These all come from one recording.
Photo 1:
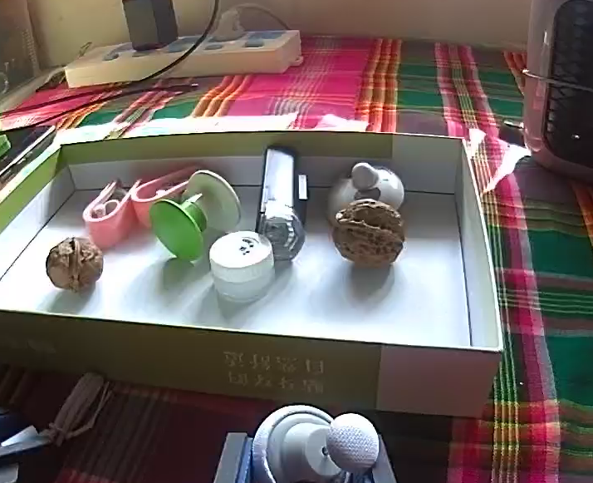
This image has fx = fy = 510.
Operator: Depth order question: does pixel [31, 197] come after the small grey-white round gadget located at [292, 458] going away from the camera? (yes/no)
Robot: Yes
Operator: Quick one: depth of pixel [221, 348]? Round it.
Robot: 16 centimeters
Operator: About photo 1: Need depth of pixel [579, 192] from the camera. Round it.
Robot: 27 centimeters
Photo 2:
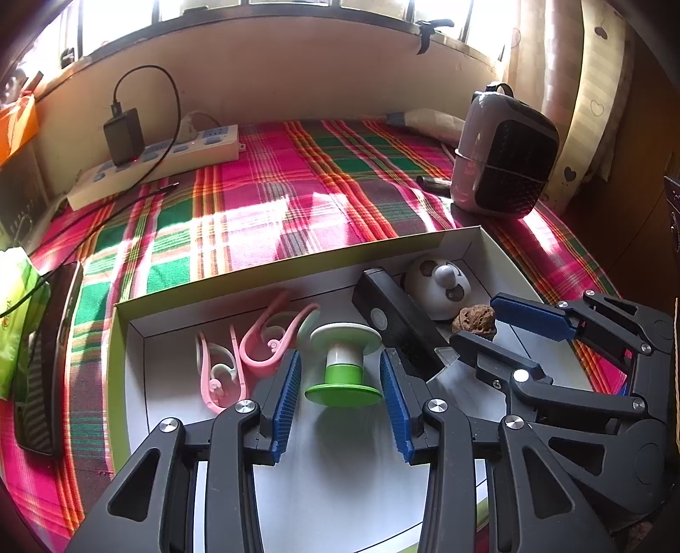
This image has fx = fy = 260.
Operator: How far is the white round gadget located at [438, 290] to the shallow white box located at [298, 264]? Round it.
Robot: 8 centimeters
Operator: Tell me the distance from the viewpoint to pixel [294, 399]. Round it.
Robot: 10 centimeters
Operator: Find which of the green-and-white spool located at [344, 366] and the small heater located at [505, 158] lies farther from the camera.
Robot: The small heater
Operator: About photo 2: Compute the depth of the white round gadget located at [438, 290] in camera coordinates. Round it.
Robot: 15 centimeters
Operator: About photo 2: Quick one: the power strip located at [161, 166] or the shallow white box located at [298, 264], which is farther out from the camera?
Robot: The power strip
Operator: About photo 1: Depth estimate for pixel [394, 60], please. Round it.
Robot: 48 centimeters
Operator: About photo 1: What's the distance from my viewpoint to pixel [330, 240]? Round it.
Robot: 25 centimeters
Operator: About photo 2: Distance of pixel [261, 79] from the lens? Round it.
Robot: 29 centimeters
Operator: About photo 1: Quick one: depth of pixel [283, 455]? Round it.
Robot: 11 centimeters
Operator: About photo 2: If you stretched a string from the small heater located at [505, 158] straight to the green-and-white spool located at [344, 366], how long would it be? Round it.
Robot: 23 centimeters
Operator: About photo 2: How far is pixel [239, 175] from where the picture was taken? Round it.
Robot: 24 centimeters
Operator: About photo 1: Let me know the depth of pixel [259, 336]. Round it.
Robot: 15 centimeters
